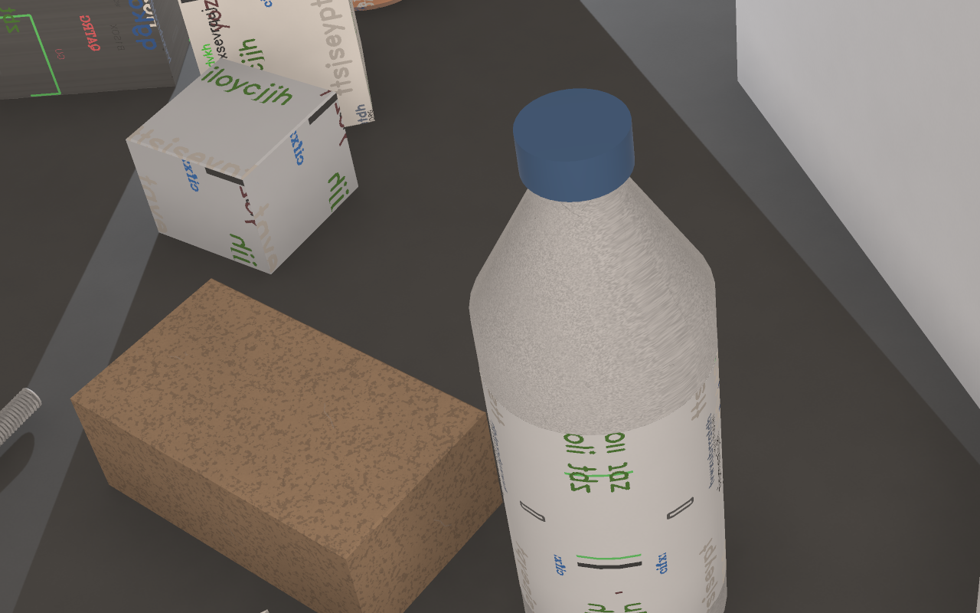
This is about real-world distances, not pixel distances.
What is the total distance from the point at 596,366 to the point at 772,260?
9.64 inches

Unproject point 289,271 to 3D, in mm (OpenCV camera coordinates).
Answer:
(-85, -15, 673)

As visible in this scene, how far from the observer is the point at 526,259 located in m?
0.414

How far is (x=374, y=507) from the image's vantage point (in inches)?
20.04

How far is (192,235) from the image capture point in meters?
0.687

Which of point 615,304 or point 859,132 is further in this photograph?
point 859,132

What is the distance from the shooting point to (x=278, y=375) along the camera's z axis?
55.8cm

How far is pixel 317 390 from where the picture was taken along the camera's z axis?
55.0 centimetres

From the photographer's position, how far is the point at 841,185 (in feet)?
2.100

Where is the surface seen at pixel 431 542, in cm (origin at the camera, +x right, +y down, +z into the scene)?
(-2.0, 8.0, 53.6)

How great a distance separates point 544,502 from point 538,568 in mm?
38

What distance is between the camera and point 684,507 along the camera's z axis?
1.513 feet

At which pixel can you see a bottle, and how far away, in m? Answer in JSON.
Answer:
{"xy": [601, 377], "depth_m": 0.415}

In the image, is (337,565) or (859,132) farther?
(859,132)

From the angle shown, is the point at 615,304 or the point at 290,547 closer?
the point at 615,304

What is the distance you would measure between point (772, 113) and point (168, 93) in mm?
296

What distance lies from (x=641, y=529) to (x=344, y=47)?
0.330m

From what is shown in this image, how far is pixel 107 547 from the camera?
0.576 m
